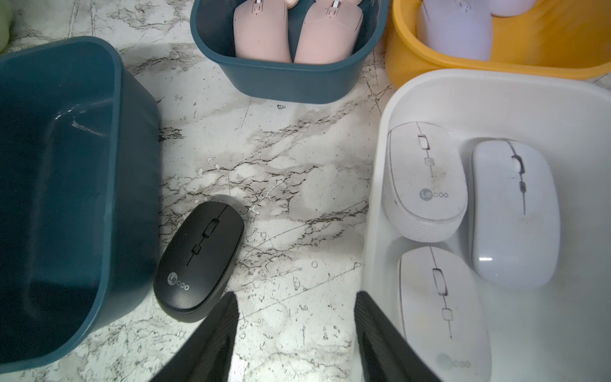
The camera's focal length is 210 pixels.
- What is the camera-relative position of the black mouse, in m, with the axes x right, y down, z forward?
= (-0.083, 0.054, 0.181)
